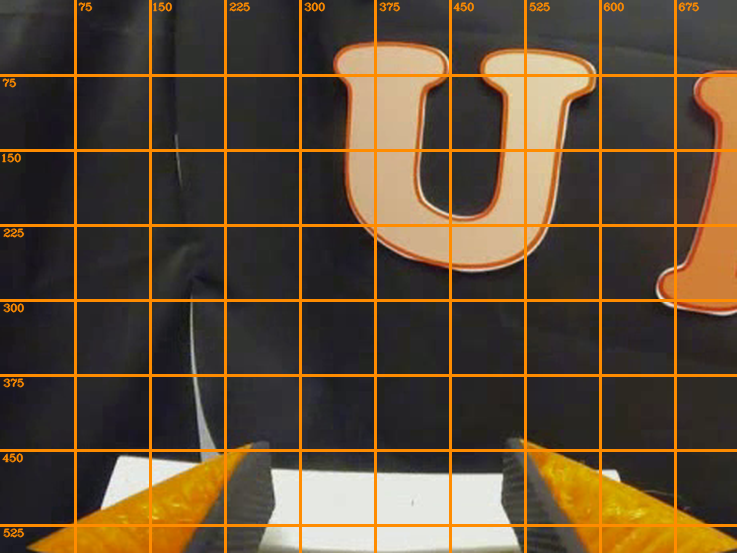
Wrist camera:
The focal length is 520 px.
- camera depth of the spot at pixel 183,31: 0.705 meters
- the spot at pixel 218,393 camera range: 0.926 meters
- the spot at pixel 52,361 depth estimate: 0.615 meters
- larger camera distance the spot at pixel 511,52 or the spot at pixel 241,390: the spot at pixel 241,390
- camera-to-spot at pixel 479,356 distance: 0.659 meters
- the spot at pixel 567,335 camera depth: 0.591 meters
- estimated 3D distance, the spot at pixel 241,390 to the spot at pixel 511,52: 0.764 meters
